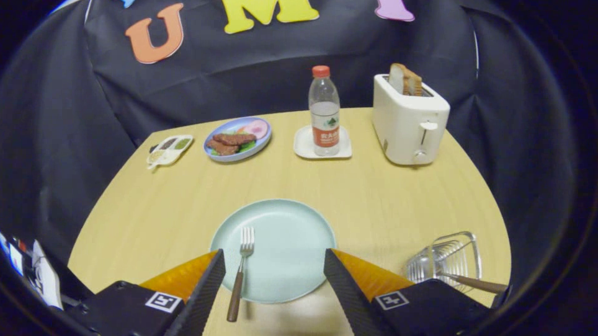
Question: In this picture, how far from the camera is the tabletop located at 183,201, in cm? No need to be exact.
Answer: Approximately 41 cm

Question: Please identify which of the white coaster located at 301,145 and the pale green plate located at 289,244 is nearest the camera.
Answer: The pale green plate

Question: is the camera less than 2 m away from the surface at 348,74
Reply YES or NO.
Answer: YES

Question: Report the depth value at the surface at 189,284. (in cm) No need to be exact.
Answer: Approximately 8 cm

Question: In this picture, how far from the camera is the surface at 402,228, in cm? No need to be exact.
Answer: Approximately 30 cm

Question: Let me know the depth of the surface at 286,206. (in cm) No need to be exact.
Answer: Approximately 35 cm

